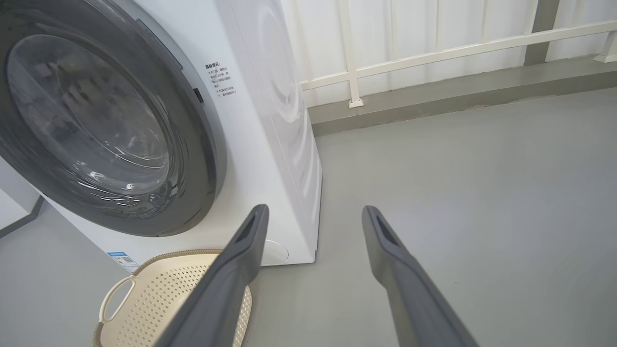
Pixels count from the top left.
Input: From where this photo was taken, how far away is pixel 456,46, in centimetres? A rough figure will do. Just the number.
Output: 105
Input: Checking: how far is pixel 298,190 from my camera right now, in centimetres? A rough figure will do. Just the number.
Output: 54
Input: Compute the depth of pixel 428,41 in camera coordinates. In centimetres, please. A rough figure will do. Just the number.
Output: 106
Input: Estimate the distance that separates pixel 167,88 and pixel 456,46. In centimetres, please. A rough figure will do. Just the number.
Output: 126
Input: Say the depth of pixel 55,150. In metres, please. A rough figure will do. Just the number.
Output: 0.46
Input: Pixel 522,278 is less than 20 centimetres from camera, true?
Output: nope
